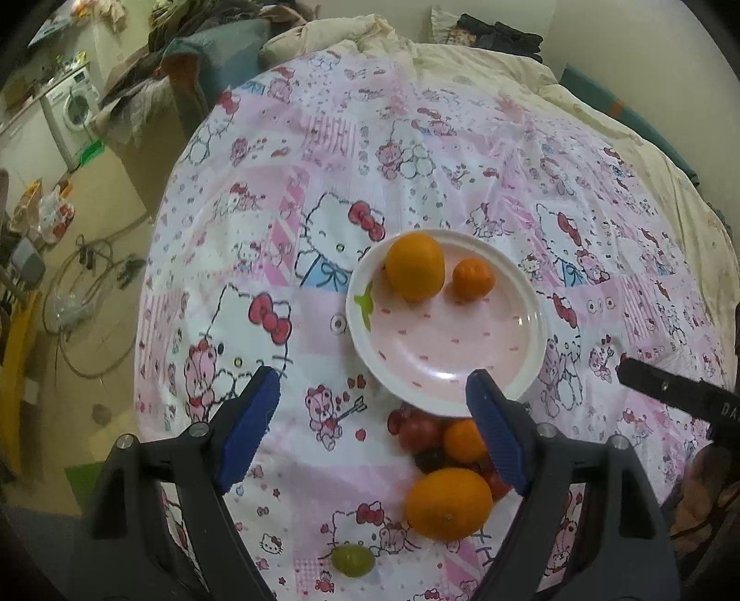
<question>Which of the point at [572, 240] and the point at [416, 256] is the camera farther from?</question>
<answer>point at [572, 240]</answer>
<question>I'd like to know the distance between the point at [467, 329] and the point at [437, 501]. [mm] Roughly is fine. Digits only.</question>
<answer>167</answer>
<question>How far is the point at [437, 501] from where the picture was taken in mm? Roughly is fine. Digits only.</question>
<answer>153</answer>
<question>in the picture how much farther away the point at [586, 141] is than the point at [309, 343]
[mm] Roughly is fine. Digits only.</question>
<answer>335</answer>
